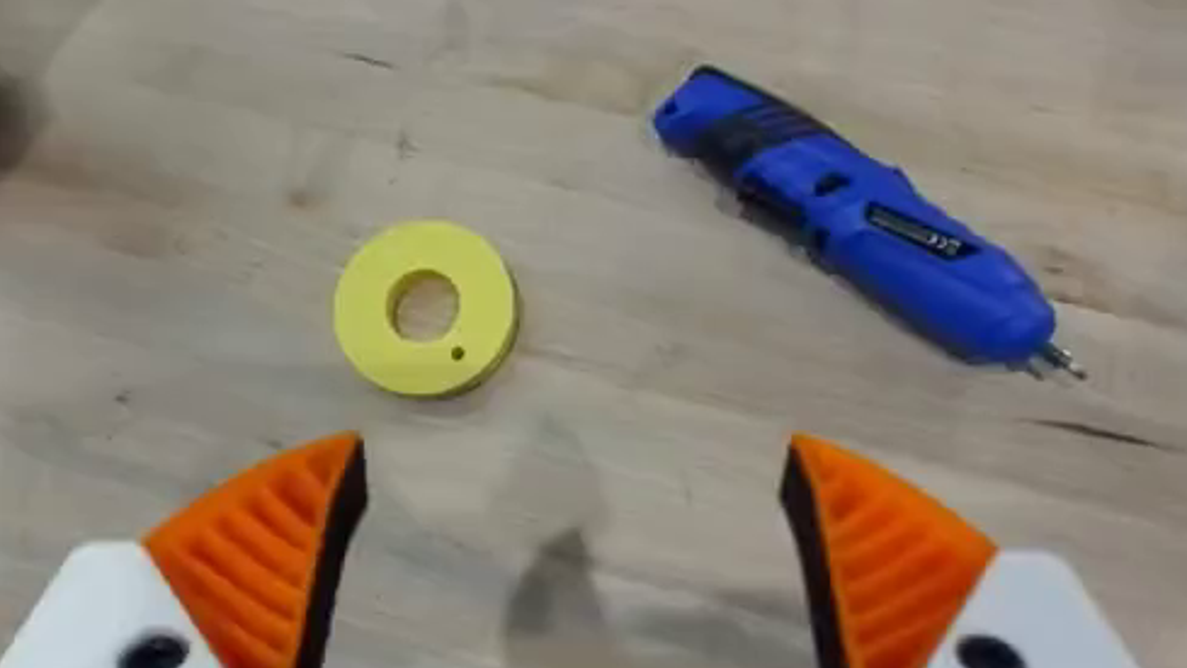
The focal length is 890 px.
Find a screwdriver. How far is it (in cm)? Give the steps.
Pixel: (855, 214)
Endpoints: (680, 80), (1060, 370)
Apparent size = √((1060 - 680)² + (370 - 80)²) = 478 px
True size ≈ 22.7 cm
Depth = focal length × true size / apparent size = 890 × 22.7 / 478 = 42.3 cm
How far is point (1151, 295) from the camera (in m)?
0.42
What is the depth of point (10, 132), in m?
0.49
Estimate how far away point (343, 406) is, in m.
0.44
